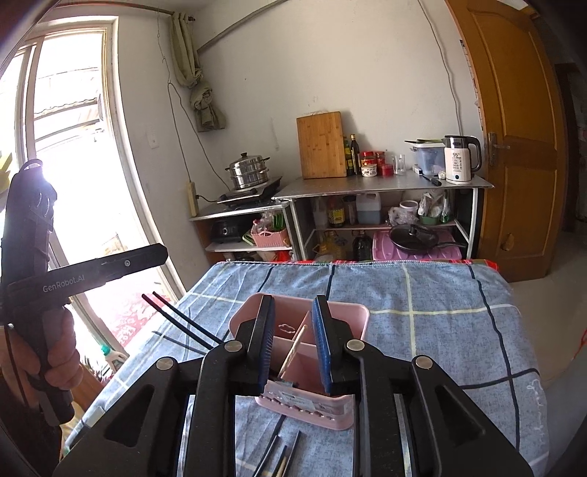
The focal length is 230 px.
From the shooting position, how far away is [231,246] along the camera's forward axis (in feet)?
4.97

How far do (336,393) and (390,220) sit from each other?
1.44 meters

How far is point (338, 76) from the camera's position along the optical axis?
1151 millimetres

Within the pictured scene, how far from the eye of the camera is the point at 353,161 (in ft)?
4.46

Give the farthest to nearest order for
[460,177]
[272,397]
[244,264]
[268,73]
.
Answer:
[268,73]
[460,177]
[244,264]
[272,397]

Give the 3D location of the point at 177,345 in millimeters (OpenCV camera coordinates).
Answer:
(-240, 206, 395)

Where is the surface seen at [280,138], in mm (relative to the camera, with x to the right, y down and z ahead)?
(-85, -777, 1491)

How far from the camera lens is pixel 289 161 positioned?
1.55 m

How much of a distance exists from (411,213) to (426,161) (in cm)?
35.0

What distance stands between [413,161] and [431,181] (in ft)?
1.28

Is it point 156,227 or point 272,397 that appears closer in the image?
point 272,397

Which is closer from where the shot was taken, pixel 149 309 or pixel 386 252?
pixel 386 252

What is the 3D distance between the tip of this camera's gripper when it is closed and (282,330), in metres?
0.18

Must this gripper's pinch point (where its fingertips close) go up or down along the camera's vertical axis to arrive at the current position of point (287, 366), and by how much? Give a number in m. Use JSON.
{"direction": "down", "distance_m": 0.089}

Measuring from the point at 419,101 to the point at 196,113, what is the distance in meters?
1.59

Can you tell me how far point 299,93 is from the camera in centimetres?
128.9

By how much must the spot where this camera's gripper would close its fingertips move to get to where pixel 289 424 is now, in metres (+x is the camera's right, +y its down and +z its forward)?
(-0.004, 0.198, 0.100)

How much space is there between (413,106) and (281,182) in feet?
3.58

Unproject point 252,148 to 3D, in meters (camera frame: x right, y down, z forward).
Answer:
(-0.296, -0.746, 1.584)

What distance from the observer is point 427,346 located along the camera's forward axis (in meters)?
0.28

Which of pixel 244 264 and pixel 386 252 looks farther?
pixel 386 252

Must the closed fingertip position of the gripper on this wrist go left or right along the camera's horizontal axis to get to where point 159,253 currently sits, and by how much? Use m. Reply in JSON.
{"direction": "left", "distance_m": 0.110}

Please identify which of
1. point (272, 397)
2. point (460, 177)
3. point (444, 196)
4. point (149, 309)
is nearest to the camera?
point (272, 397)

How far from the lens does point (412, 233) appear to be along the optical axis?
3.752ft

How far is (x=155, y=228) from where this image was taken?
1217 mm

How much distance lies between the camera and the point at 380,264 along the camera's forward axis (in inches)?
19.43

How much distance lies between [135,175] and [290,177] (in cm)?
107.5
